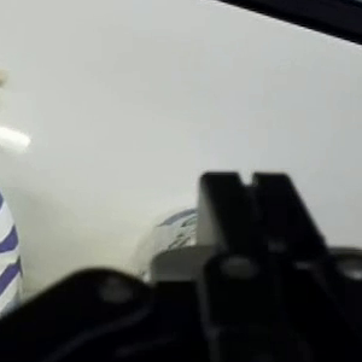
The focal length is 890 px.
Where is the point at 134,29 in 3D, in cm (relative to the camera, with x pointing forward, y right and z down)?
(37.8, -2.0, -6.5)

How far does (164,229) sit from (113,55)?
8.0cm

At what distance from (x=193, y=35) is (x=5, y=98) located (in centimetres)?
8.6

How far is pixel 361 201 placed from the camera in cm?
40.3

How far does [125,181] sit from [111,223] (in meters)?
0.02

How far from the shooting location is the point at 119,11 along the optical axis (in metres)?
0.38

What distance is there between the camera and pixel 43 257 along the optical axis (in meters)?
0.39

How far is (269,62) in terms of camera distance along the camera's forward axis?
0.39 m

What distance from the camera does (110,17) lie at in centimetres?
37.6

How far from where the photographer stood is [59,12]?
37.3cm

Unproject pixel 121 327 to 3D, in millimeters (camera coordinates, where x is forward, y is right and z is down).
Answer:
(116, -8, 19)

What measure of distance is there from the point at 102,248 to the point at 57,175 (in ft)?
0.13

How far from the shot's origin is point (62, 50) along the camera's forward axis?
1.232ft

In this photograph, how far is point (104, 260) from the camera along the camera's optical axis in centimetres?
39.3

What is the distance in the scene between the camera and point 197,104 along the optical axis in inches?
15.24

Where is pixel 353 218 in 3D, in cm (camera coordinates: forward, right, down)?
(40.4, 7.5, 1.6)
